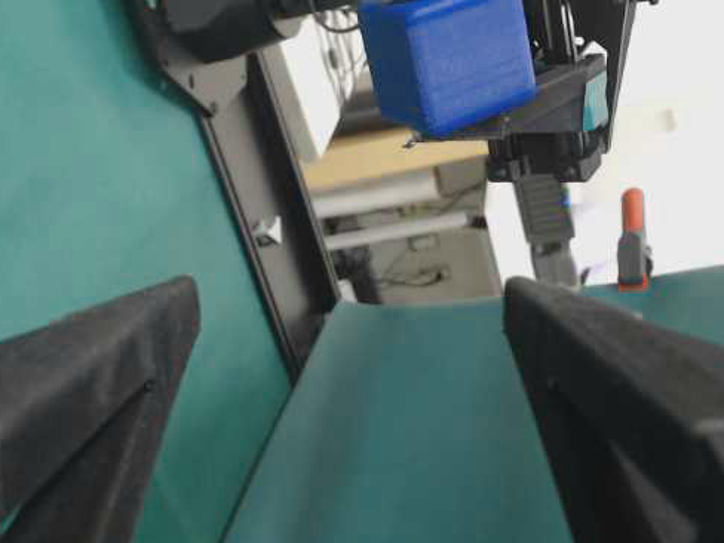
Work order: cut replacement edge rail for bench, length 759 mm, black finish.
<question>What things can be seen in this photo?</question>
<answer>A blue block, black robot arm parts, green surfaces, a clamp-like tool with a red handle, and some cables in the background.</answer>
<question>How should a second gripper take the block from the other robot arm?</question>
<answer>Close gently on its exposed sides, and let the other arm release only once the grip is firm.</answer>
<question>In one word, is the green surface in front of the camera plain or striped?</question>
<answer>Plain</answer>
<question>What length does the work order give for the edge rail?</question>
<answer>759 mm</answer>
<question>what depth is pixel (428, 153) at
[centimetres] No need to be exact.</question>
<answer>210</answer>
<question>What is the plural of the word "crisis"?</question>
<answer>The plural of "crisis" is "crises".</answer>
